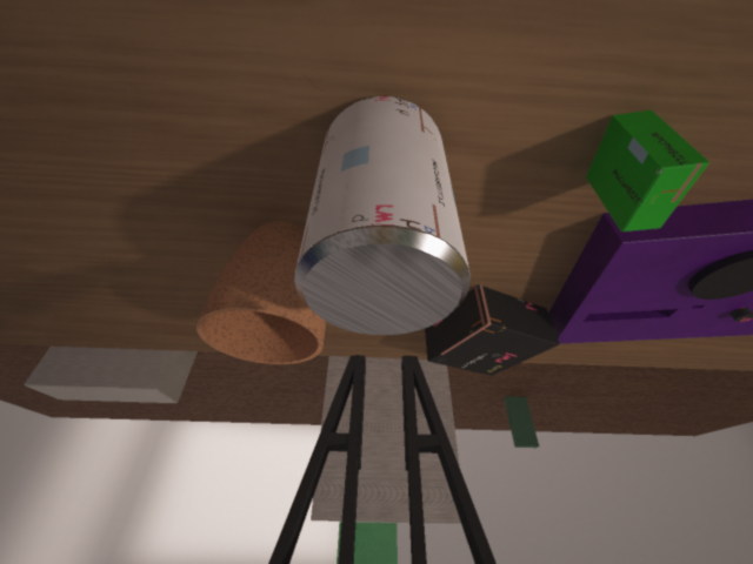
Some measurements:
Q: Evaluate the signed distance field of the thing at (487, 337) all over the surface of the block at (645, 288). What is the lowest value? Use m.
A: 0.005m
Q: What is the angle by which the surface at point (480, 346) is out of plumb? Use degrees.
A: 90 deg
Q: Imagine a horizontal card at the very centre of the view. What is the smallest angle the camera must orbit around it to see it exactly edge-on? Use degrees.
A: 37 deg
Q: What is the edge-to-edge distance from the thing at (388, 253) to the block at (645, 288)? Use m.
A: 0.133m
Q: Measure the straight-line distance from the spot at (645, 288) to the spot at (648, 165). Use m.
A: 0.147m
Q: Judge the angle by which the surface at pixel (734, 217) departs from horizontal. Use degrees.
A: 90 deg
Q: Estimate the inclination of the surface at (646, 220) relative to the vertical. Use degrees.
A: 90 deg
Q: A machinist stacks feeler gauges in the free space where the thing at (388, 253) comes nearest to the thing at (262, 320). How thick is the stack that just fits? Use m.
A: 0.038m
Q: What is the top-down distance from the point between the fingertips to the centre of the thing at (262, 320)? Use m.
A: 0.114m
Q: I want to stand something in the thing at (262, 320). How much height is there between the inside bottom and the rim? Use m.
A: 0.081m
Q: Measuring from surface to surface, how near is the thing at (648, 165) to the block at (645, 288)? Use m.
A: 0.035m
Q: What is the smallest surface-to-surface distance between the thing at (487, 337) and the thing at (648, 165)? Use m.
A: 0.126m
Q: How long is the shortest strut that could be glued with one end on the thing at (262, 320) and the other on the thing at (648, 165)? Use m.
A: 0.186m
